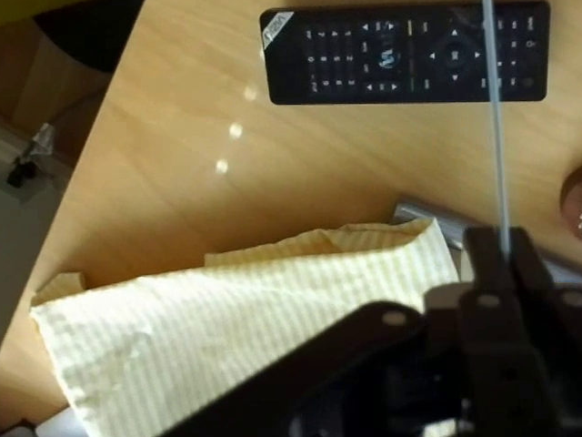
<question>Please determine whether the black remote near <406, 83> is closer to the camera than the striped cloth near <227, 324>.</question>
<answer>yes</answer>
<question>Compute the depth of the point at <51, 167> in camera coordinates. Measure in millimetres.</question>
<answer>~1410 millimetres</answer>
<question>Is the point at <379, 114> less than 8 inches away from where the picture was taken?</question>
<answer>no</answer>
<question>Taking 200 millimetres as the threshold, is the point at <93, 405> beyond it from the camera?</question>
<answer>yes</answer>
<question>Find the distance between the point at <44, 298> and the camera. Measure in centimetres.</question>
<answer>~55 centimetres</answer>
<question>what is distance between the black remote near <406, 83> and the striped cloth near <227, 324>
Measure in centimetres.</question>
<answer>~22 centimetres</answer>
